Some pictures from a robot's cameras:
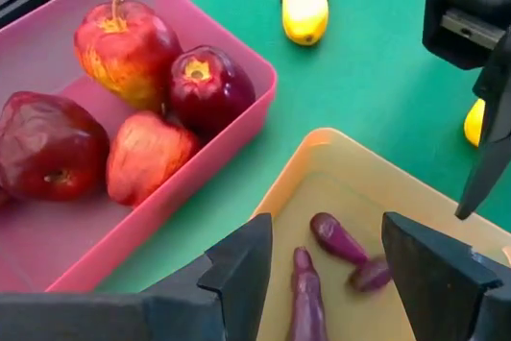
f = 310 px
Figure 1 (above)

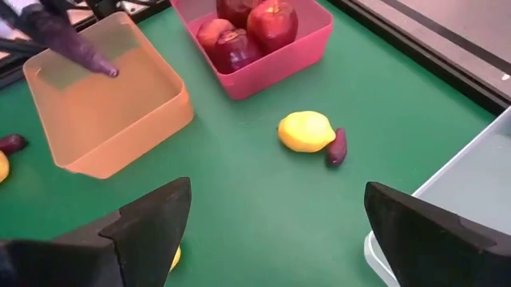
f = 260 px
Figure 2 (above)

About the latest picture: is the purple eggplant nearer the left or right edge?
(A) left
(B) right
(B) right
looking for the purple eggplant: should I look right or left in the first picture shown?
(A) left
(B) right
(B) right
